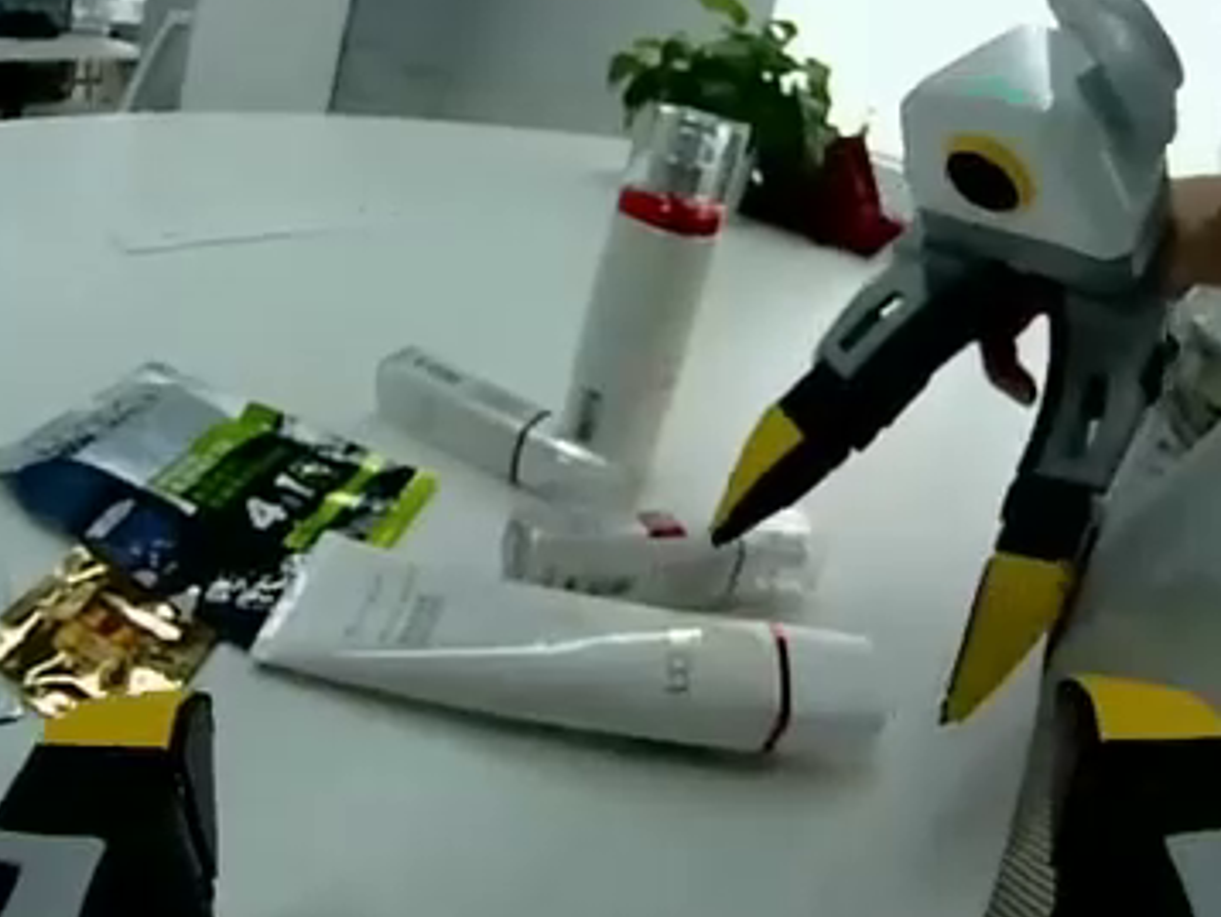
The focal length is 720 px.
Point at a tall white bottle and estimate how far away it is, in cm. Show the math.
Pixel: (682, 165)
Endpoints: (598, 273), (700, 304)
Span in pixels = sqrt((700 - 598)^2 + (304 - 273)^2) = 107 px
Physical span: about 4.4 cm
Depth = focal length * physical span / span in pixels = 720 * 4.4 / 107 = 29.6 cm
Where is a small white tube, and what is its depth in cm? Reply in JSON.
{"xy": [381, 621], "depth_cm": 19.6}
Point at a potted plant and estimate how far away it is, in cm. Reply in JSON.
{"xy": [812, 183], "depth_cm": 111.8}
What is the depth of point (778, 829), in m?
0.172
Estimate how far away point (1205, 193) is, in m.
0.178
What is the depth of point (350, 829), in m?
0.141
